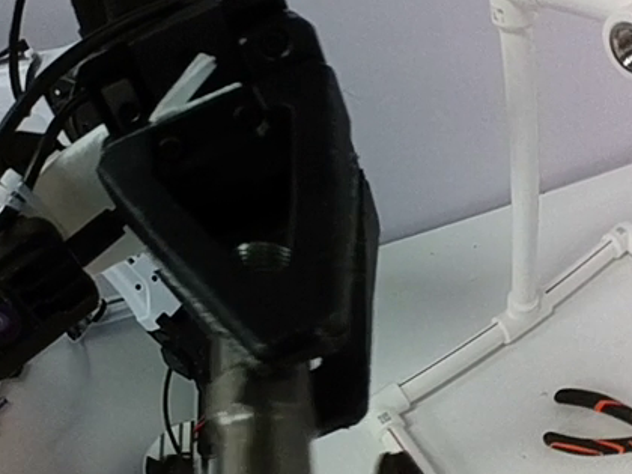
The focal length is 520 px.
What's the z-distance of the spot at (522, 217) from the camera (metres)? Return JSON.
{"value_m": 0.439}
Depth comparison between the spot at (316, 154) and the spot at (44, 226): which is farther? Return JSON.
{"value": "spot at (44, 226)"}
Compared with the spot at (458, 157), is the spot at (340, 199) farther from the camera? Return JSON.
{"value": false}
Find the distance between the spot at (619, 103) and the camera. I need it in metres. Return JSON.
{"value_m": 0.637}
